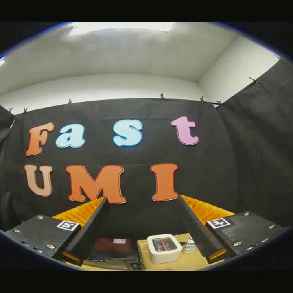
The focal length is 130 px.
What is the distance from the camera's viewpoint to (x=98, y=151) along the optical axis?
2.869 feet

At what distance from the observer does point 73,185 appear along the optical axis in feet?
2.491

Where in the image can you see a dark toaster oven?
(116, 247)

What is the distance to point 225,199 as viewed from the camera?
0.857 m

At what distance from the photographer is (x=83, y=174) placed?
797 millimetres

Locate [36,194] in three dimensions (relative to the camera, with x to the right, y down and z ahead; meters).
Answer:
(-0.851, 0.419, 0.694)

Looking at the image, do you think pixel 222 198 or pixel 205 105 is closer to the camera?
pixel 222 198

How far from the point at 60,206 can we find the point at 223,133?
1.503 metres

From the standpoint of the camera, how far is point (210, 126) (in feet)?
3.584

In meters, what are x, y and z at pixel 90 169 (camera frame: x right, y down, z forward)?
(-0.375, 0.170, 0.821)

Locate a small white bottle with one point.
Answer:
(190, 245)

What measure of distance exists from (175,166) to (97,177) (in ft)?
1.756

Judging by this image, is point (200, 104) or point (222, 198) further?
point (200, 104)

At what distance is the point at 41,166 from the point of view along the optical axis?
77.4 centimetres

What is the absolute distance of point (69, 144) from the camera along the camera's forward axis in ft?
2.843

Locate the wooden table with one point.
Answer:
[182,263]

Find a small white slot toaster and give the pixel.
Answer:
[164, 247]

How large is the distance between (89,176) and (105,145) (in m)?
0.266

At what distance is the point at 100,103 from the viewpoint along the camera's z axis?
1037 millimetres

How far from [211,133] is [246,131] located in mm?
349
